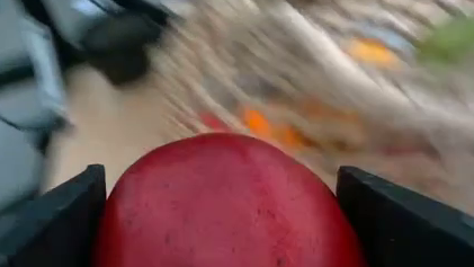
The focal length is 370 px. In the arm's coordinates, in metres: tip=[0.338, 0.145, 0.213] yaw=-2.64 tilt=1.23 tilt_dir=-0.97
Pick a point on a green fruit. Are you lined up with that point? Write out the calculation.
Green fruit: pixel (462, 37)
Going straight down, the gripper lands at: (228, 178)
Gap right in the image ≈ 0.194 m
Gap up in the image ≈ 0.208 m
Image right, in the arm's axes = (cos(yaw), sin(yaw)) = (cos(-2.64), sin(-2.64)) = (-0.877, -0.481)
Image up, in the arm's axes = (-sin(yaw), cos(yaw)) = (0.481, -0.877)
Move = gap right × image right + gap up × image up = 0.194 × (-0.877, -0.481) + 0.208 × (0.481, -0.877) = (-0.070, -0.276) m
Target = tip + move = (0.338, 0.145) + (-0.070, -0.276) = (0.268, -0.131) m
Distance to move = √((-0.070)² + (-0.276)²) = 0.285 m
Lined up (within 0.02 m)? 0.285 ≥ 0.02, so no
